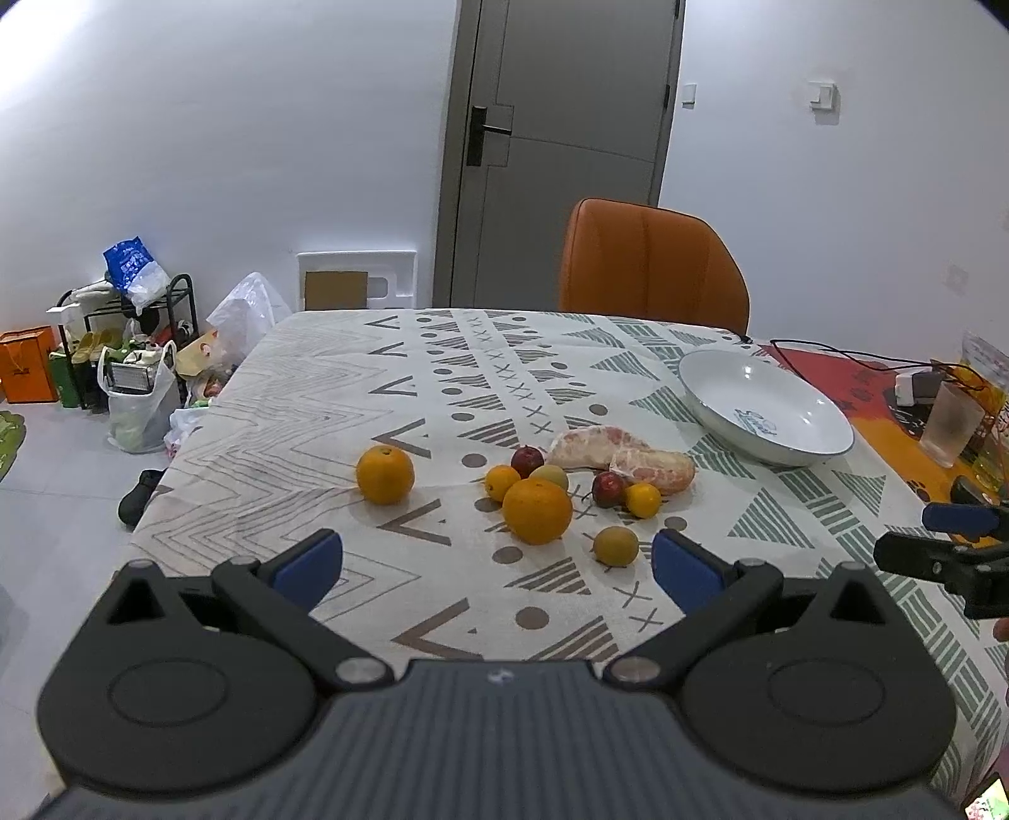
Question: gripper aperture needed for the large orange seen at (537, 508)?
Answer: 1.6 inches

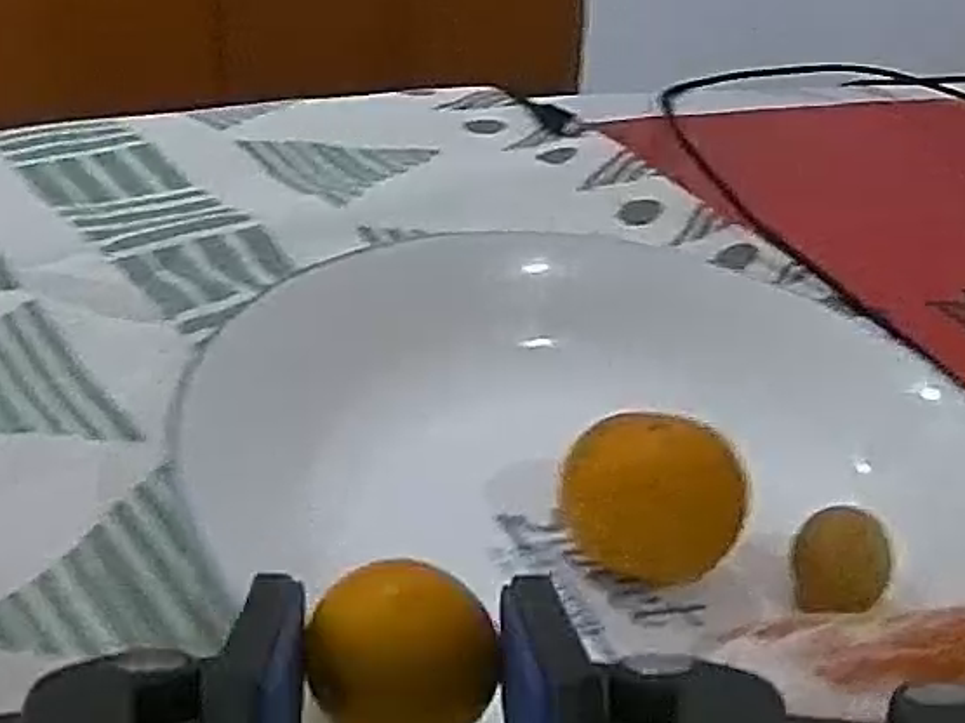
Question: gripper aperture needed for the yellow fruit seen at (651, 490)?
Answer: 1.7 inches

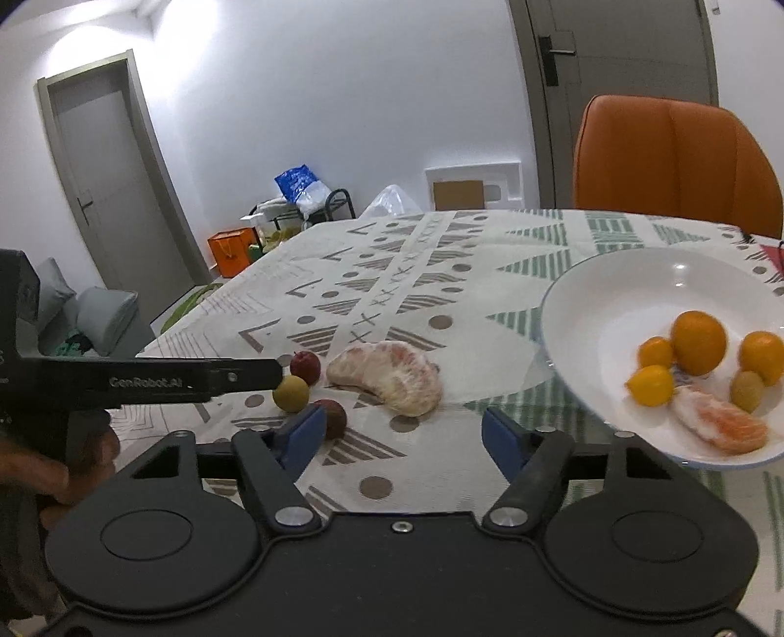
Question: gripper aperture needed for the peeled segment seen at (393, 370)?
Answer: 1.6 inches

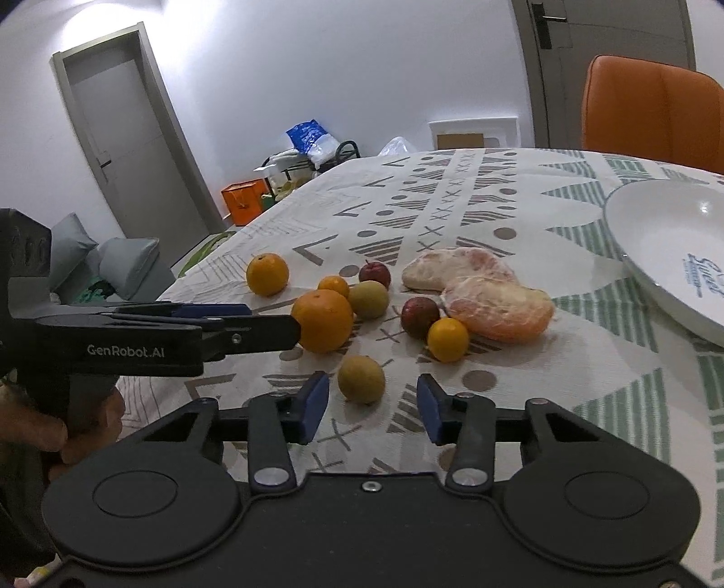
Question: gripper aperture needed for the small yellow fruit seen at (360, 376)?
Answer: 1.0 inches

